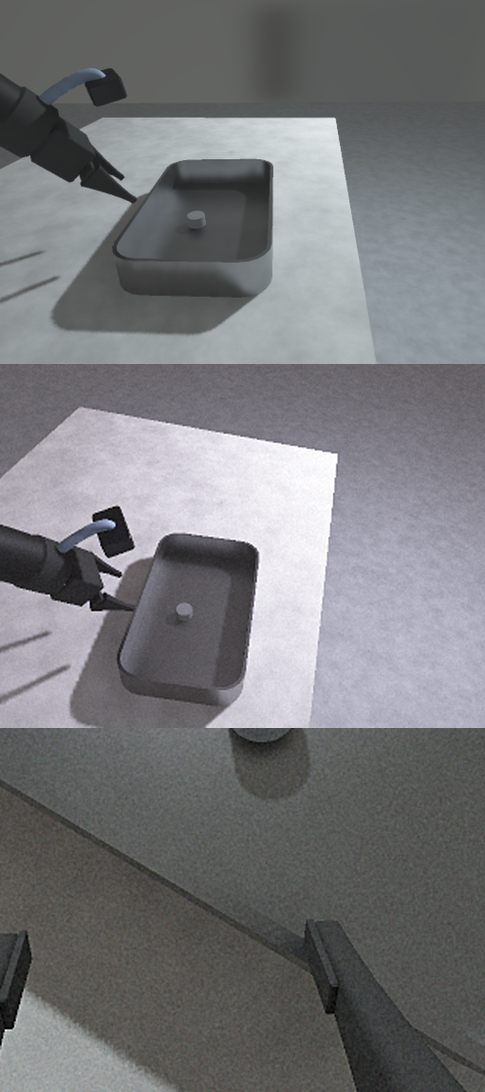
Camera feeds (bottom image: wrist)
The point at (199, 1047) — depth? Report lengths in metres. 0.201 m
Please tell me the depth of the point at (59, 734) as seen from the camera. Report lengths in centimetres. 20.7 cm
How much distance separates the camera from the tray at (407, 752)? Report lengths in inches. 8.1 in
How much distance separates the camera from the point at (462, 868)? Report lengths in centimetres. 20.3 cm
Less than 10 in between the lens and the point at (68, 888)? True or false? true
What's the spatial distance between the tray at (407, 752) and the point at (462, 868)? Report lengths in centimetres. 4.4 cm
